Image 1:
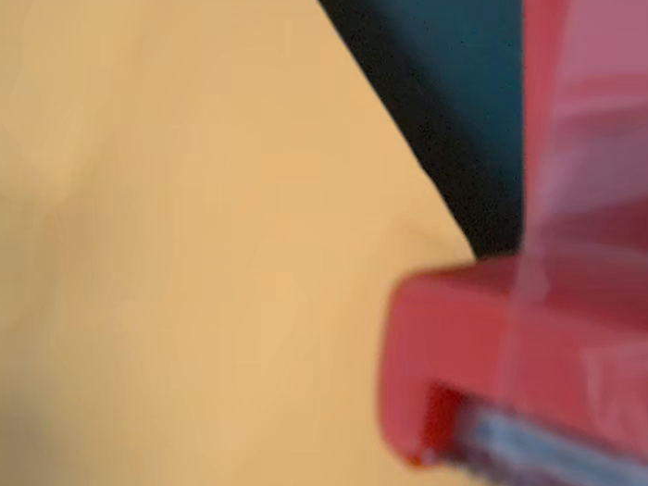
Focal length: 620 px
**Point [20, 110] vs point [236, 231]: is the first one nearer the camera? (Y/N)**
N

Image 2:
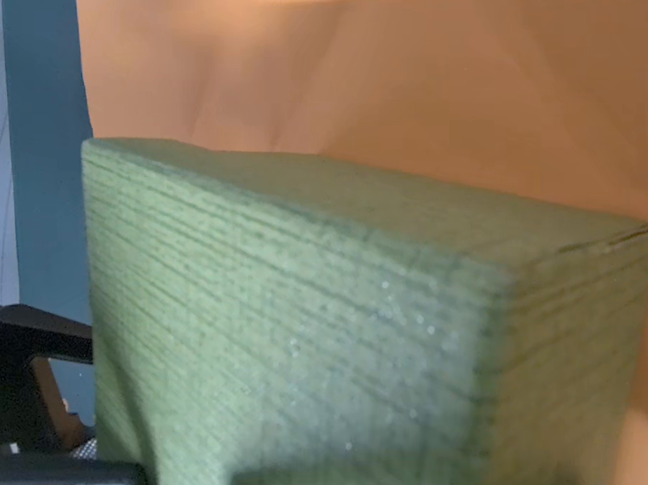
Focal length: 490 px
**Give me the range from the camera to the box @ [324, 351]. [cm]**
7.6 centimeters

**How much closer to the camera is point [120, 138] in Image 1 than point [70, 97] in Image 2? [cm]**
20.7 centimeters

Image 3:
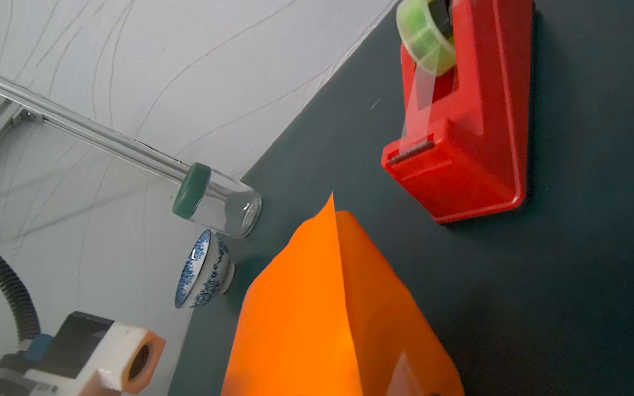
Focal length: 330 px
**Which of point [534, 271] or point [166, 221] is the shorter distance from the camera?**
point [534, 271]

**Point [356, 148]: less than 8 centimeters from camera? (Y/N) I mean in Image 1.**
N

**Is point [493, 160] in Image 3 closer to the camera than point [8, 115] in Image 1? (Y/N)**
Y

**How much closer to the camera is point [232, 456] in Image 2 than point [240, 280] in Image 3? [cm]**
41.8 centimeters

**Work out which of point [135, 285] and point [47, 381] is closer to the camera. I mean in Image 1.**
point [135, 285]

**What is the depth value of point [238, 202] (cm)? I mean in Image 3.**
55.2 centimeters

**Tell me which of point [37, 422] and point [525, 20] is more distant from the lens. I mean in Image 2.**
point [37, 422]

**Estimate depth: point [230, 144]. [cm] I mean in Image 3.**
72.7 centimeters

